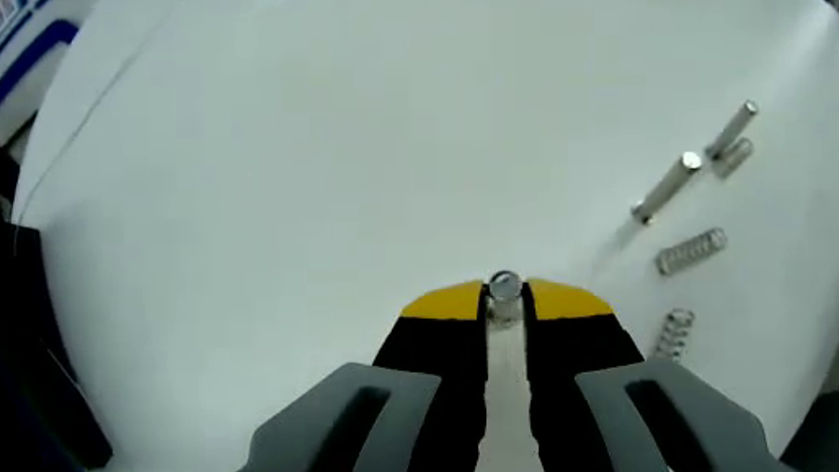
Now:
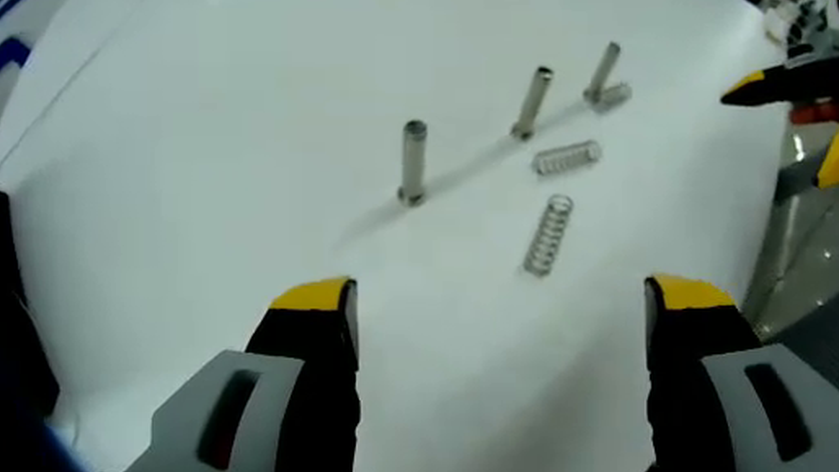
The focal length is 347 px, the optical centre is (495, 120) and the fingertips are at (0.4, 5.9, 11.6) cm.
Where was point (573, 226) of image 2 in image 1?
[695, 340]
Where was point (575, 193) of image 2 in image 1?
[698, 296]
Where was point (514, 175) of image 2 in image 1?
[637, 274]
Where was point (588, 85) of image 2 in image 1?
[710, 144]
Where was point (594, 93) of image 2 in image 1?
[717, 153]
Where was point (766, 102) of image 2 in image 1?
out of view
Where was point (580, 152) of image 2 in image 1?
[706, 243]
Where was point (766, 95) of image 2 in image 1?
out of view
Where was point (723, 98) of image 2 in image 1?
out of view
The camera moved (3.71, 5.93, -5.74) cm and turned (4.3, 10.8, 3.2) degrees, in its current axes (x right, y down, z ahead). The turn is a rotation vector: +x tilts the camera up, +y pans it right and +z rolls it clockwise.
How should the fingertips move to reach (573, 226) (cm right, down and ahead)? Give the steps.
Match in image 1: (695, 340)
Lens distortion: too large to triangulate
Estimated depth ≈ 21.0 cm
Right of the camera ≈ 5.0 cm
Down from the camera ≈ 6.7 cm
From the fingertips = (right, down, depth) - fingertips = (5.0, 6.7, 21.0) - (0.4, 5.9, 11.6) = (4.6, 0.8, 9.4) cm
Between the fingers? no
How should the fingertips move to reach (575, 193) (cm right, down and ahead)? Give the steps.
Match in image 1: (698, 296)
Lens distortion: too large to triangulate
Estimated depth ≈ 23.0 cm
Right of the camera ≈ 5.5 cm
Down from the camera ≈ 5.0 cm
From the fingertips = (right, down, depth) - fingertips = (5.5, 5.0, 23.0) - (0.4, 5.9, 11.6) = (5.1, -0.9, 11.4) cm
Between the fingers? no
